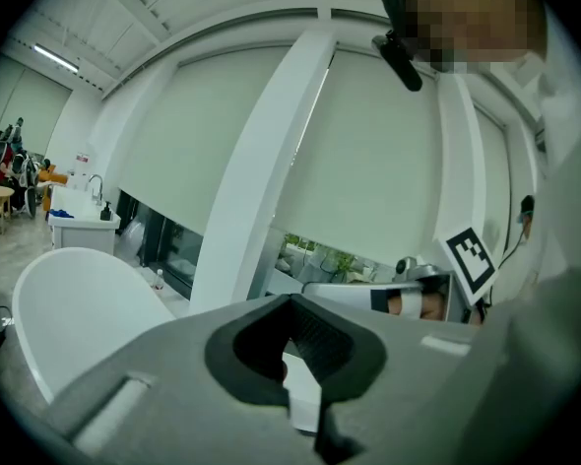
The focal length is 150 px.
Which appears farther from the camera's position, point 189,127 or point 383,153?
point 189,127

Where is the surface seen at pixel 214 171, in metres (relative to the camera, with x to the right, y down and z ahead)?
(-0.440, -0.346, 0.759)

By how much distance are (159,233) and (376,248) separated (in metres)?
1.597

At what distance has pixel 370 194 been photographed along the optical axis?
25.11 inches

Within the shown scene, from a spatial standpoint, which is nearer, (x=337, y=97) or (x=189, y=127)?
(x=337, y=97)

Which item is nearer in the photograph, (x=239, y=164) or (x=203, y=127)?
(x=239, y=164)

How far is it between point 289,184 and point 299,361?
1040 mm

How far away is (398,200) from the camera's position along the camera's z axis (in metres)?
0.614

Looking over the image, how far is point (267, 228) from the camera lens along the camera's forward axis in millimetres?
704

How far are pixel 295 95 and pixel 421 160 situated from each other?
0.726 m

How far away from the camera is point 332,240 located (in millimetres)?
672

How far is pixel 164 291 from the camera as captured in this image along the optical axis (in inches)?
34.58

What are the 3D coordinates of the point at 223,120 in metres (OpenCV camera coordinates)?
(-0.434, -0.710, 0.756)

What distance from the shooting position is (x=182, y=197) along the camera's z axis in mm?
801

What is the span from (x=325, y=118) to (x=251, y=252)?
0.790 metres

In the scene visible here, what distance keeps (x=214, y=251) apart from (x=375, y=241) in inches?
28.57

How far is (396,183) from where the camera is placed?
0.613 meters

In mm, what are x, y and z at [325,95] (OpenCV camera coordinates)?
(204, -803, 658)

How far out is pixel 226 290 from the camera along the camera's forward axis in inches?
23.11

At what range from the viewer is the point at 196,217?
783 mm

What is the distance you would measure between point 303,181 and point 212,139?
65.2 cm
